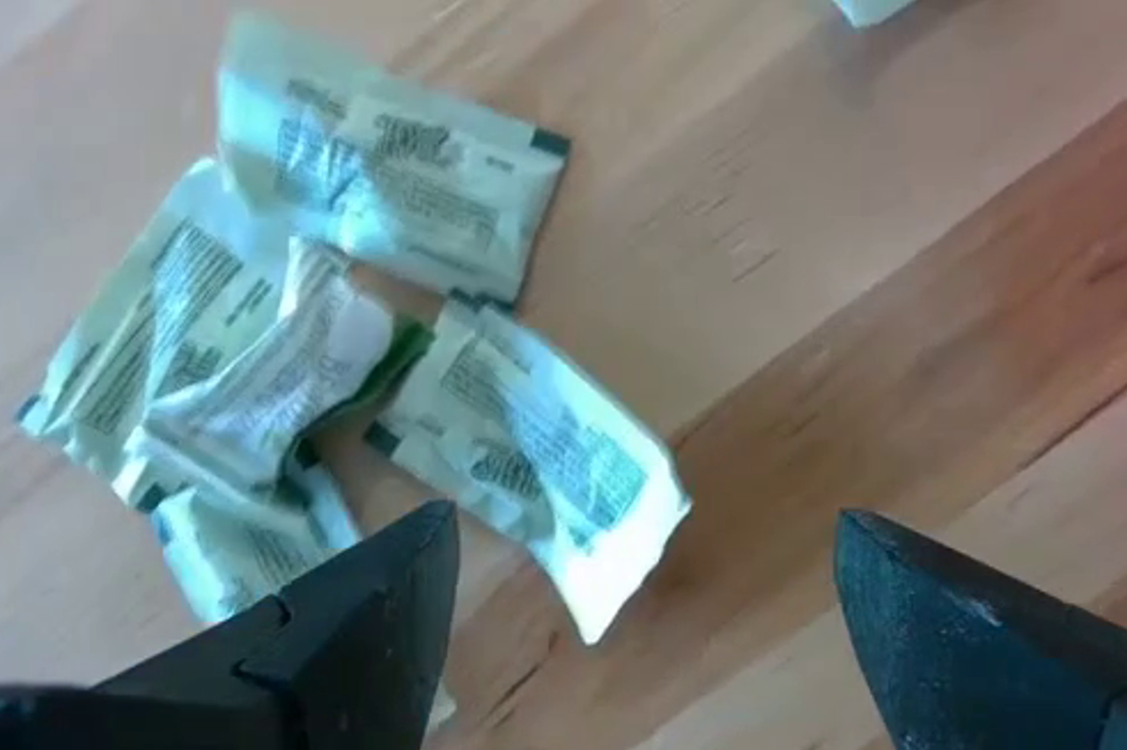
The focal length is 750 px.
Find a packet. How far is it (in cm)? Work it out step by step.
Pixel: (506, 430)
Edge pixels: (423, 358), (652, 567)
Size in the image = √((652 - 423)² + (567 - 358)²) = 310 px
True size ≈ 5.7 cm
Distance from the camera = focal length · true size / size in the image = 750 · 5.7 / 310 = 13.8 cm
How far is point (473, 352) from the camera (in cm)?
13.8
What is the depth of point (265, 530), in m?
0.139
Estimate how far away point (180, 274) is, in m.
0.140
